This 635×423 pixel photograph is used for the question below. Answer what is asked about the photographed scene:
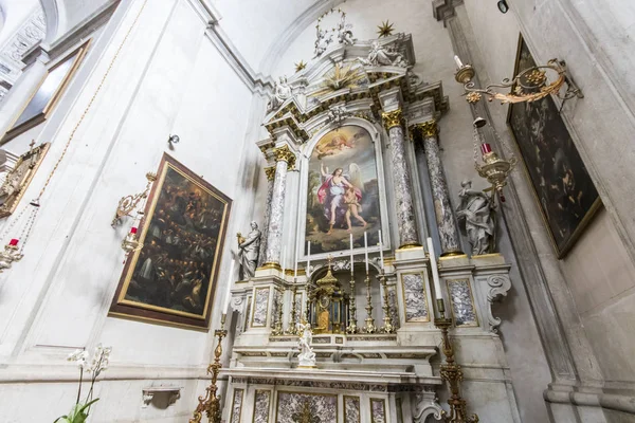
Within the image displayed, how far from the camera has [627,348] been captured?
7.22 feet

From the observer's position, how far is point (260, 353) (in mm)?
4164

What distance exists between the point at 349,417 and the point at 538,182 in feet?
10.5

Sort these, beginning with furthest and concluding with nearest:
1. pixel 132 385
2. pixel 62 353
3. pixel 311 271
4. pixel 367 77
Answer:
1. pixel 367 77
2. pixel 311 271
3. pixel 132 385
4. pixel 62 353

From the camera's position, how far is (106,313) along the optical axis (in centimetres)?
371

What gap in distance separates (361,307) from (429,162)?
8.38 feet

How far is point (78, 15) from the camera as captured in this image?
7668mm

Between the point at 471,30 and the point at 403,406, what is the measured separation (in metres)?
6.71

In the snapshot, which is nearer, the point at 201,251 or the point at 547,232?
the point at 547,232

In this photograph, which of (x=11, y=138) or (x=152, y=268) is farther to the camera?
(x=11, y=138)

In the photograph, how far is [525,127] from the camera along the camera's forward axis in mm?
3438

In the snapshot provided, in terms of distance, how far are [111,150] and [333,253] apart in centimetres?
350

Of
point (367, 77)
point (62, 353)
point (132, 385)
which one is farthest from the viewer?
point (367, 77)

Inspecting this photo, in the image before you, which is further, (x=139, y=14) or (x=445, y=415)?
(x=139, y=14)

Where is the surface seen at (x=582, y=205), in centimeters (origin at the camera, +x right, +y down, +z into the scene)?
(206, -5, 235)

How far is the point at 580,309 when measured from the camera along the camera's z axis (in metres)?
3.05

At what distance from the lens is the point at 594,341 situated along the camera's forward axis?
9.12ft

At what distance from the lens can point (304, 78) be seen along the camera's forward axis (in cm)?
716

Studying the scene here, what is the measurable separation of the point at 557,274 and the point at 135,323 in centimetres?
524

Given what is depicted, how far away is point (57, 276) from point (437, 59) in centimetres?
740

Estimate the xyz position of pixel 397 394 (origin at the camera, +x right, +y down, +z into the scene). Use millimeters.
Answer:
(784, 1802, 2961)

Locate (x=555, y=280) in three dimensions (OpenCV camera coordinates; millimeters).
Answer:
(2631, 768, 3342)

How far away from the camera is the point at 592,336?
2.82 meters
